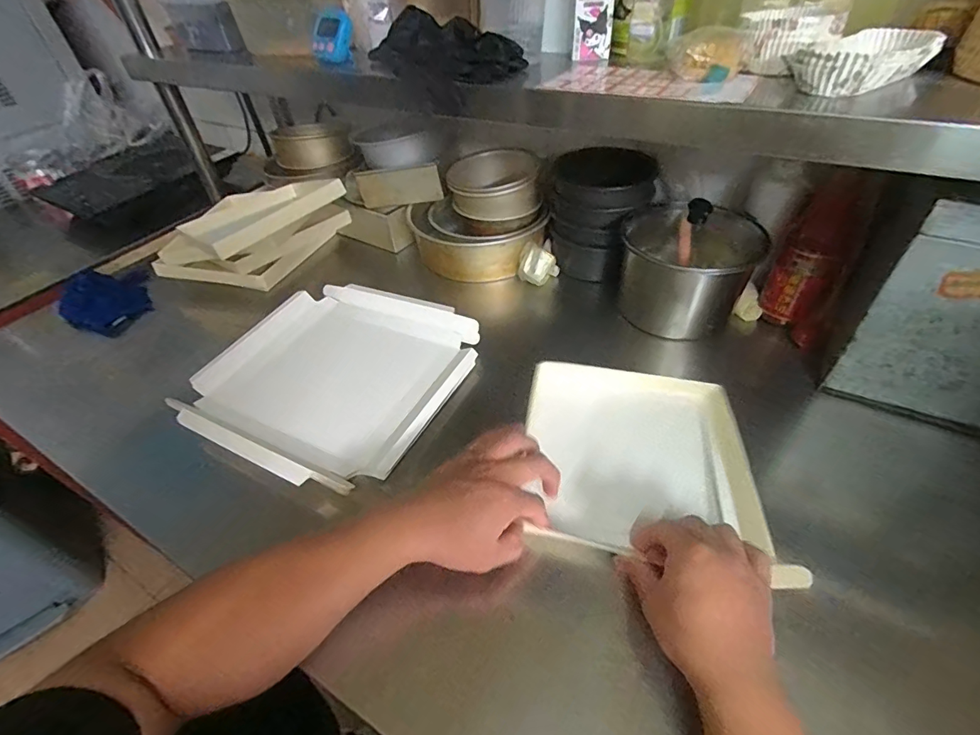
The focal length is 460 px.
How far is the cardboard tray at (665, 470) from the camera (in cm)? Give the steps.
Opposite edges: (525, 529), (769, 529)
True size ≈ 27.0 cm
Apparent size = 769 - 525 = 244 px
Depth = focal length * true size / apparent size = 460 * 27.0 / 244 = 50.9 cm
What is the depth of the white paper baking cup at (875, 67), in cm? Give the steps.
Opposite edges: (793, 80), (946, 39)
True size ≈ 14.8 cm
Apparent size = sqrt((946 - 793)^2 + (80 - 39)^2) = 158 px
Depth = focal length * true size / apparent size = 460 * 14.8 / 158 = 43.1 cm
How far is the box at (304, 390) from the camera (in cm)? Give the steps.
Opposite edges: (165, 400), (476, 323)
True size ≈ 43.8 cm
Apparent size = sqrt((476 - 165)^2 + (400 - 323)^2) = 320 px
Depth = focal length * true size / apparent size = 460 * 43.8 / 320 = 63.0 cm
